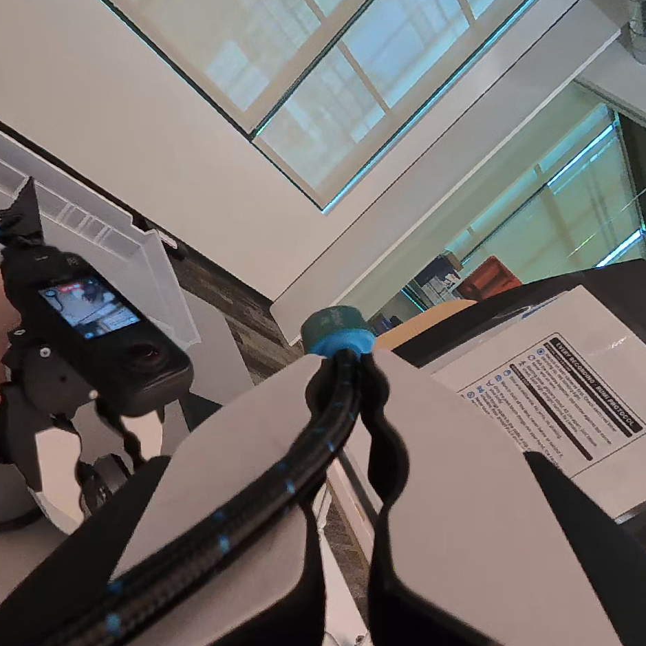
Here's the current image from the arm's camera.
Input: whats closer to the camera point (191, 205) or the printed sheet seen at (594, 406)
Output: The printed sheet seen at (594, 406).
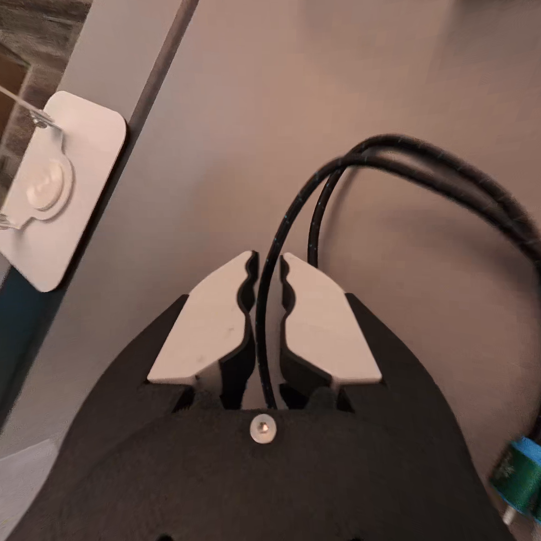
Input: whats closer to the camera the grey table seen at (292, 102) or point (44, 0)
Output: The grey table seen at (292, 102).
